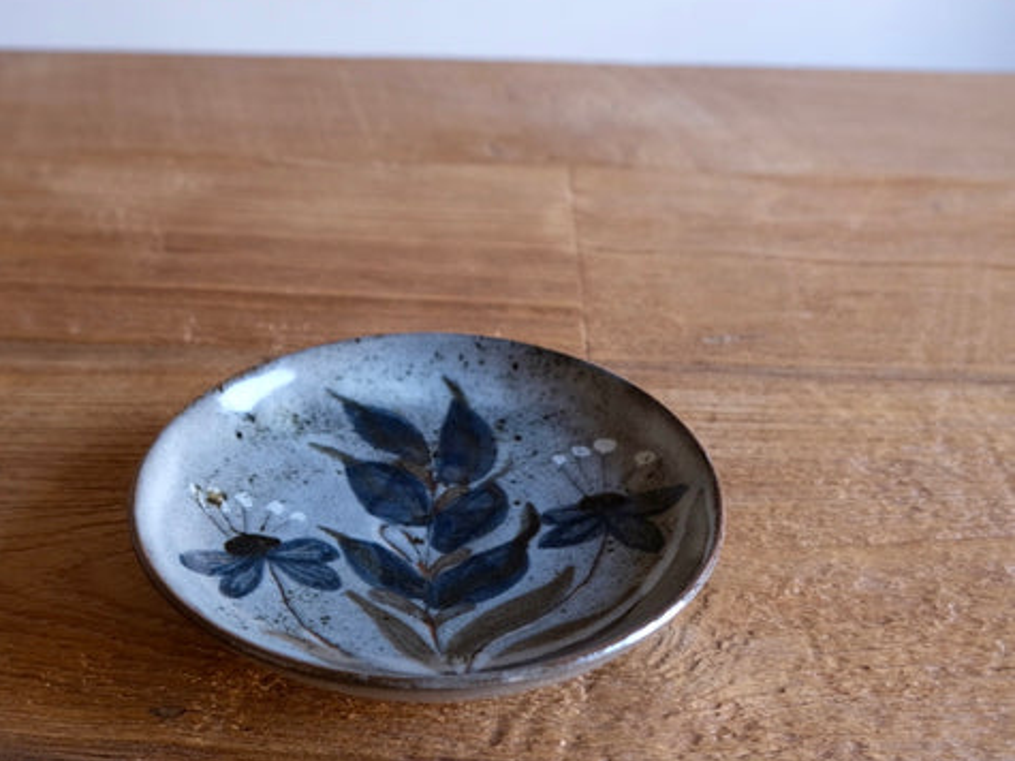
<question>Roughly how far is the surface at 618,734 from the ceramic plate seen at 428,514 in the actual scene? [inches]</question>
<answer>4.3 in</answer>
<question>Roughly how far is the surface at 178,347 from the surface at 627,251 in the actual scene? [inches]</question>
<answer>6.5 in</answer>
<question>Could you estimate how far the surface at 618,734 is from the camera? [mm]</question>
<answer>596 mm</answer>
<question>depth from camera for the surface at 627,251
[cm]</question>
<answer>83.4 cm</answer>
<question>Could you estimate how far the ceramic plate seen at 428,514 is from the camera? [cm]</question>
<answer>68.0 cm</answer>
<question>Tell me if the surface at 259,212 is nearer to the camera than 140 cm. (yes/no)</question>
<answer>yes</answer>
